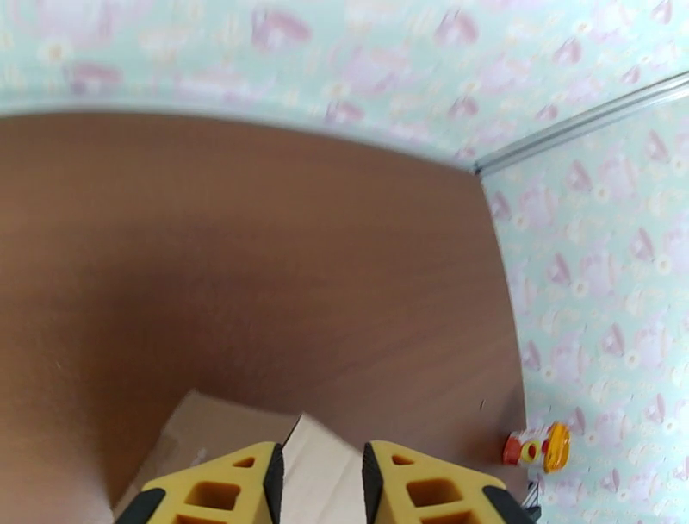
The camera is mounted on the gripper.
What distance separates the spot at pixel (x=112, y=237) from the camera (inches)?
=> About 9.8 inches.
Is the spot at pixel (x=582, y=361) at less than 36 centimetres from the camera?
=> nope
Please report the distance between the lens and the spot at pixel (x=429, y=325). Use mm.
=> Estimated at 454 millimetres.
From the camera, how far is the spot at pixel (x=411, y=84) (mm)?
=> Around 408 millimetres.
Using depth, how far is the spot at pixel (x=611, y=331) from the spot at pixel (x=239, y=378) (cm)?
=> approx 66.6 centimetres
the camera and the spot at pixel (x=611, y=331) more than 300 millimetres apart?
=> yep
